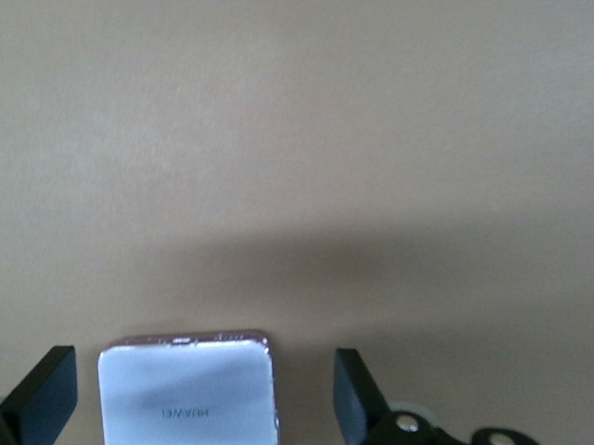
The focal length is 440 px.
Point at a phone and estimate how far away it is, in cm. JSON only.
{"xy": [187, 399], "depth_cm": 18.7}
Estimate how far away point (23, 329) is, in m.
0.207
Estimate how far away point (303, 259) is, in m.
0.202
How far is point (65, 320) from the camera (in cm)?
20.7
